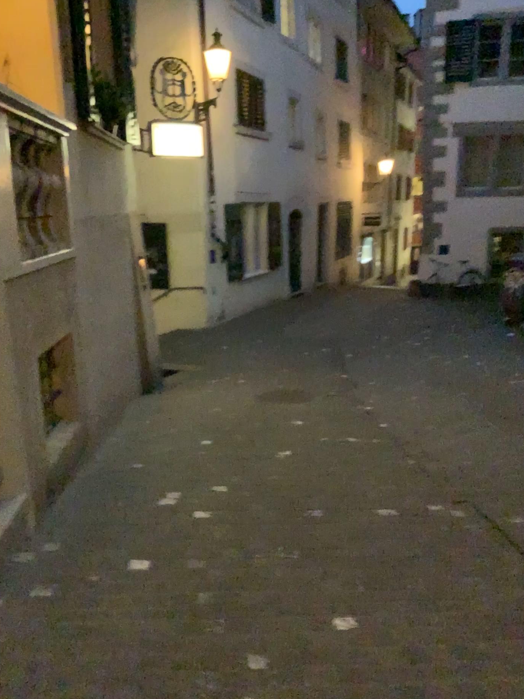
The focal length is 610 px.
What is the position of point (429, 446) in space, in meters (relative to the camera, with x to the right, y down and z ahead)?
(1.35, 0.77, 4.88)

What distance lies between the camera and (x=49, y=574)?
2798 millimetres

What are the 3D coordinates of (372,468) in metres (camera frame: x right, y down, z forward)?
(0.80, 0.86, 4.37)

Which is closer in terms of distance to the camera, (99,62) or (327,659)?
(327,659)

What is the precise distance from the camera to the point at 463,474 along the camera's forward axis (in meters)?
4.27

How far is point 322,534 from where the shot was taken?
10.8 ft

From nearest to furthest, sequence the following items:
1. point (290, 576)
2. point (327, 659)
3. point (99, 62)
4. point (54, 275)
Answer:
point (327, 659), point (290, 576), point (54, 275), point (99, 62)

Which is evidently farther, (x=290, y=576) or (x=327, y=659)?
(x=290, y=576)

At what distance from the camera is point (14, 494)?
3040 millimetres

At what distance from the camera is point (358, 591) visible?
2.69 meters

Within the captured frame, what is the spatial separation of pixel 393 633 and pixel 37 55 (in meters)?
4.09

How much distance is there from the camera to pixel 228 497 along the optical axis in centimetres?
380

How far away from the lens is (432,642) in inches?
91.9

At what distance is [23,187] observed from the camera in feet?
10.3

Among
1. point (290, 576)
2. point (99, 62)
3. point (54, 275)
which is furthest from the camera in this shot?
point (99, 62)

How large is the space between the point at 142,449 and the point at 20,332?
6.32 ft

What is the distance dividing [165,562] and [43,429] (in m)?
1.51

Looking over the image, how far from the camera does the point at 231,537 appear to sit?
3.23 meters

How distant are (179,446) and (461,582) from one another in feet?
8.50

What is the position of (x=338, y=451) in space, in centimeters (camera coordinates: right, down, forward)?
(60, 80, 474)

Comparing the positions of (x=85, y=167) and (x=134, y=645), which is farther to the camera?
(x=85, y=167)

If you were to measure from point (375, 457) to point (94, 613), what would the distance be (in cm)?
265

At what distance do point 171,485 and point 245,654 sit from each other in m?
1.83
